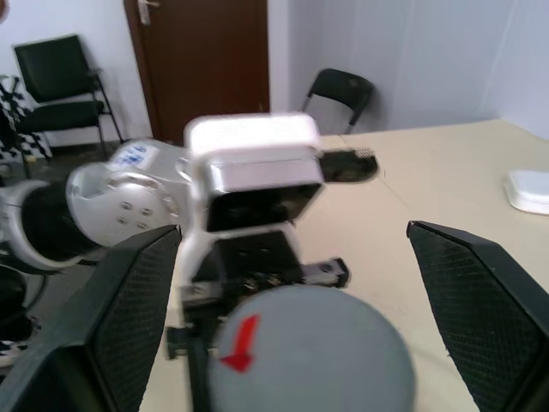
The actual distance between the spot at pixel x=314, y=135 and the spot at pixel x=275, y=336 is close to 7.4 cm.
Taking depth into account, the spot at pixel x=232, y=132 and the spot at pixel x=463, y=343 are 9.0 cm apart.
The spot at pixel x=232, y=132 has a depth from the camera of 11.7 cm.
Of the spot at pixel x=314, y=135 and the spot at pixel x=523, y=17, the camera is closer to the spot at pixel x=314, y=135.
The depth of the spot at pixel x=83, y=222 is 19.7 cm.
The depth of the spot at pixel x=15, y=234 is 20.6 cm.
The direct distance between the spot at pixel x=83, y=222 and the spot at pixel x=523, y=17 works out to 96.9 cm.
